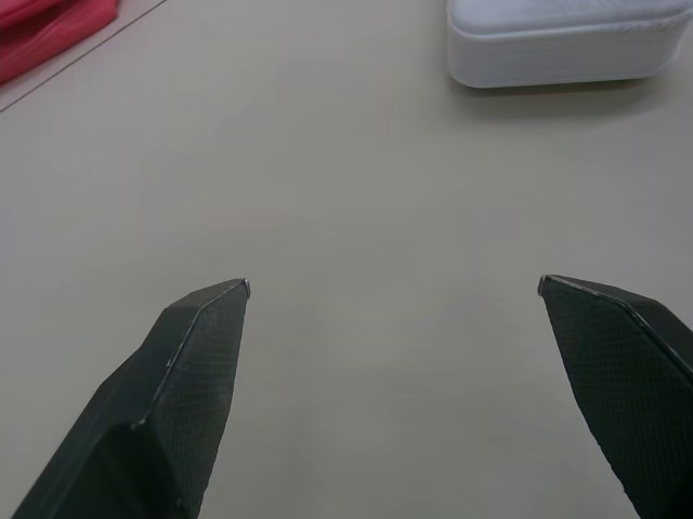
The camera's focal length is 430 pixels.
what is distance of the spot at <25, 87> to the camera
The estimated depth of the spot at <25, 87> from the camera is 11.7in.
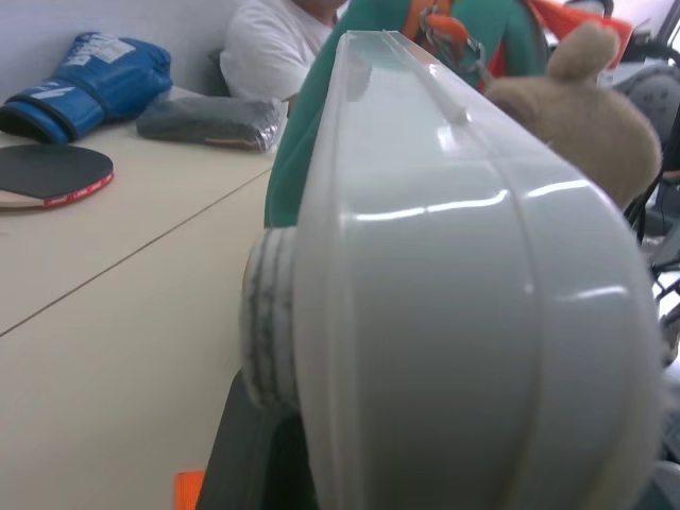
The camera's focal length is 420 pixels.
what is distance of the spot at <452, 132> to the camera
The estimated depth of the spot at <452, 132> from the camera is 2.9in.
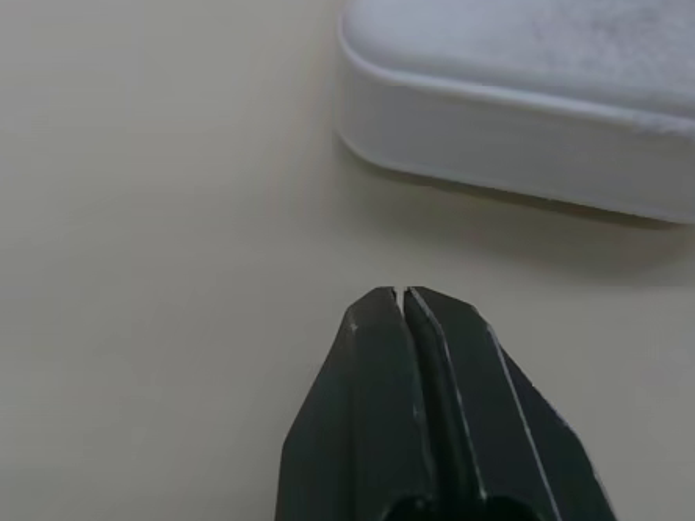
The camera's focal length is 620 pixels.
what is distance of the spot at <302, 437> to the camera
The estimated depth of the spot at <302, 437> from the camera is 2.6in.
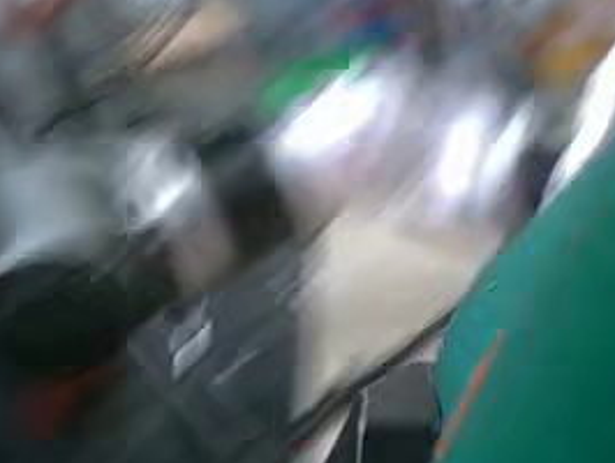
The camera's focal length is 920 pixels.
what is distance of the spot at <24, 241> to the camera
The estimated depth of the spot at <24, 241> from the camera is 13.5in.
